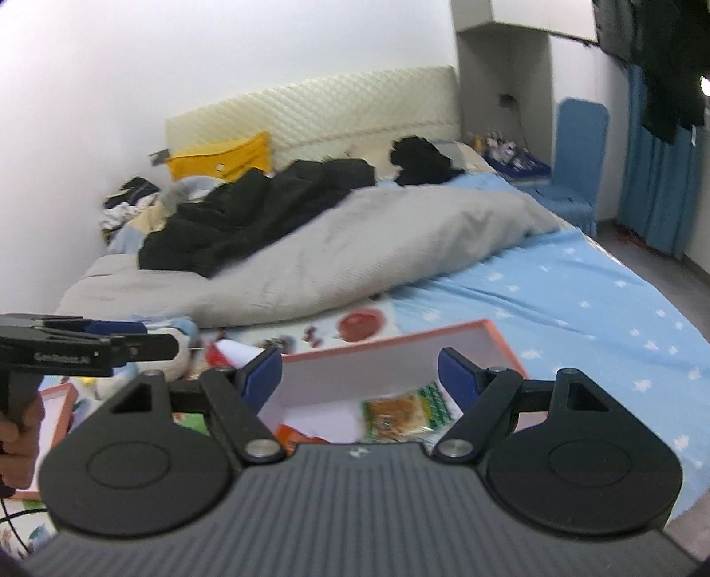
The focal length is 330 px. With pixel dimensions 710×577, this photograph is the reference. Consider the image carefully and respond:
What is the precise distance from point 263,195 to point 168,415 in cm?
95.0

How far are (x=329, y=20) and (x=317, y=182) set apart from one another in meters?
1.383

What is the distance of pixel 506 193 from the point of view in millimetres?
824

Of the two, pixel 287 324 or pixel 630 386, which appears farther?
pixel 287 324

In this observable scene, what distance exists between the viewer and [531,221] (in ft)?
2.586

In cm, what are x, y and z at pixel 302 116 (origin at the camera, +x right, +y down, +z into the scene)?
(-33.3, -91.8, 174.3)

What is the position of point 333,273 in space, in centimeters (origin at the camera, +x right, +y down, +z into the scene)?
(-5.7, -0.4, 69.1)

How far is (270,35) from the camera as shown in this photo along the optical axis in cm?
153.3

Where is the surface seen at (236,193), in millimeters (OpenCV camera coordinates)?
(-368, -243, 913)

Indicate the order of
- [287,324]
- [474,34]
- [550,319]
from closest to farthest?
[550,319], [287,324], [474,34]

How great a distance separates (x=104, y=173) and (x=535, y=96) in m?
2.721

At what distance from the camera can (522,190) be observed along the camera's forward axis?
1531 millimetres

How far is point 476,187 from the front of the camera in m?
1.278

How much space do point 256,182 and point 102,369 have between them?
88.8 cm

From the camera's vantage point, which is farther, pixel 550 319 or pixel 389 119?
pixel 389 119

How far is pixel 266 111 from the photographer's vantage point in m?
1.701

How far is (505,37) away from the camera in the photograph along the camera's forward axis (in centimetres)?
148.6

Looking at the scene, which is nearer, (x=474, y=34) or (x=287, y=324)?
(x=287, y=324)

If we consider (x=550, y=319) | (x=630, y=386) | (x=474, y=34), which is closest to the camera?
(x=630, y=386)

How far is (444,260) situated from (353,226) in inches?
9.79

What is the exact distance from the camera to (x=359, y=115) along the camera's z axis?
1764 millimetres

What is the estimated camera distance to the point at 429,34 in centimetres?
159.9

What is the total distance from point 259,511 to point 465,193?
0.891 metres
